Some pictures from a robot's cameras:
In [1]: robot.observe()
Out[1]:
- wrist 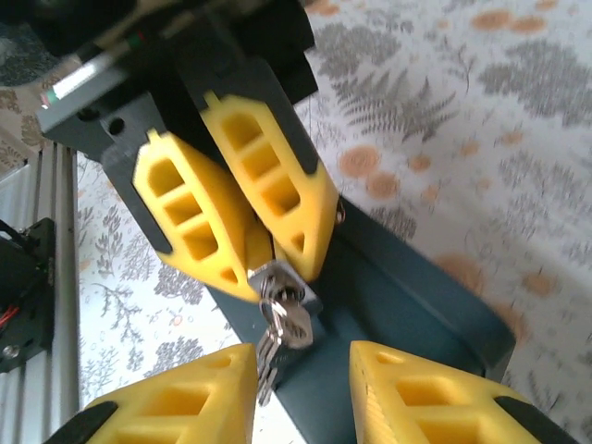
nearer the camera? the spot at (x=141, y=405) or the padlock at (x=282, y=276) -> spot at (x=141, y=405)
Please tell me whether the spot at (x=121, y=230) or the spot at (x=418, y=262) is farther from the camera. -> spot at (x=121, y=230)
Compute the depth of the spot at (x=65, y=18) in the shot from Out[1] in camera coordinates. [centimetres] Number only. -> 8
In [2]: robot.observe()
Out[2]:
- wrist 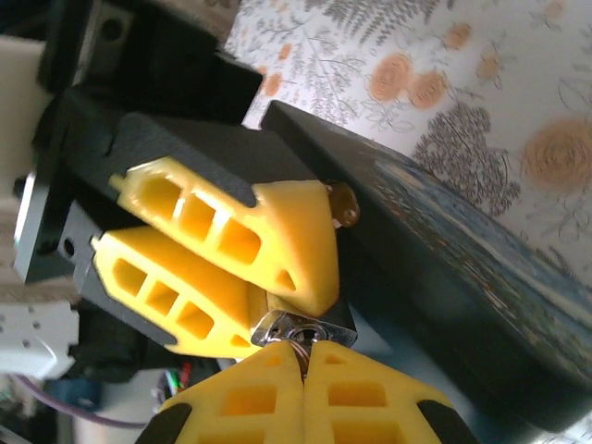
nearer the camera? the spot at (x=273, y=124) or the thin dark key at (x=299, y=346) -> thin dark key at (x=299, y=346)
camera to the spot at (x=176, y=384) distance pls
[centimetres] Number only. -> 49
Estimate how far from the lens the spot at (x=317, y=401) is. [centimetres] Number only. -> 6
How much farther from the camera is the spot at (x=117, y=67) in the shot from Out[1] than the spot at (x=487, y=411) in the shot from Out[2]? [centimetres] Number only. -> 3
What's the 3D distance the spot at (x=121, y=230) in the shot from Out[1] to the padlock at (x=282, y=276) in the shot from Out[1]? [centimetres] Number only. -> 36
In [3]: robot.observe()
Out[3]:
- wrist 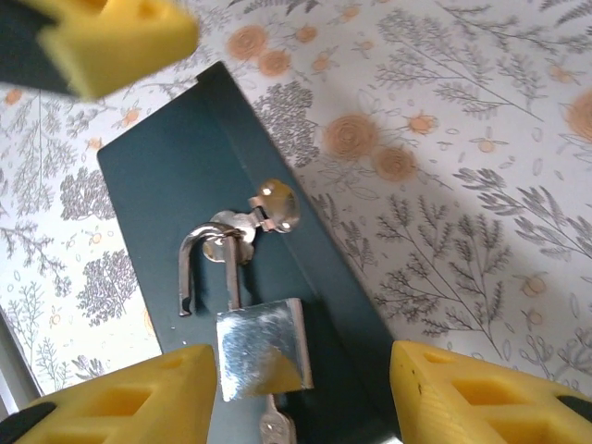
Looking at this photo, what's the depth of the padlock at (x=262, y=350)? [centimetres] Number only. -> 11
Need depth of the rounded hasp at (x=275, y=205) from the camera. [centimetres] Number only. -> 13
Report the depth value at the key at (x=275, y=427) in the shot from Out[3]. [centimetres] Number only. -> 11
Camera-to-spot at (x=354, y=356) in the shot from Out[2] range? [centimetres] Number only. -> 8
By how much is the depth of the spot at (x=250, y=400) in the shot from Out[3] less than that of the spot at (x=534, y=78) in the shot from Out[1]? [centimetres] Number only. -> 22
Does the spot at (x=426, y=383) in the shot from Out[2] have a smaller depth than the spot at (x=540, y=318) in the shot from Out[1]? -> yes
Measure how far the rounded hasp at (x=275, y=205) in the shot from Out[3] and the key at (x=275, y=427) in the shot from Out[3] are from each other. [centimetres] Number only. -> 7
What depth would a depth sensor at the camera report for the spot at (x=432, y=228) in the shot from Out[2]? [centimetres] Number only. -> 13
